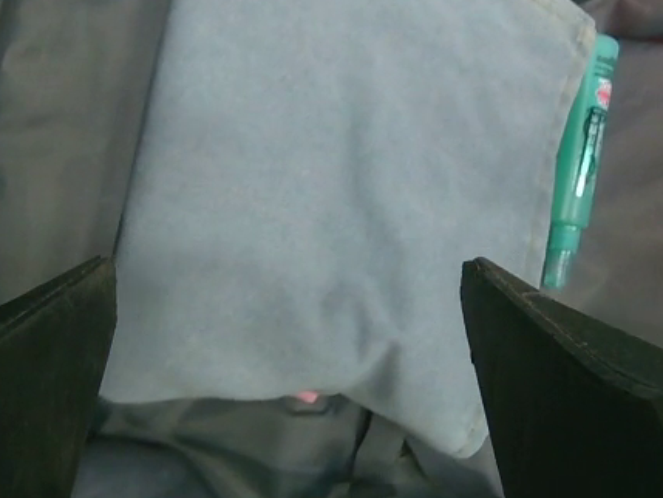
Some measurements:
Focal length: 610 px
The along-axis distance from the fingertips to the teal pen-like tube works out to 20 centimeters.
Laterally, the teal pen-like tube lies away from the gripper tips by 19 centimeters right.
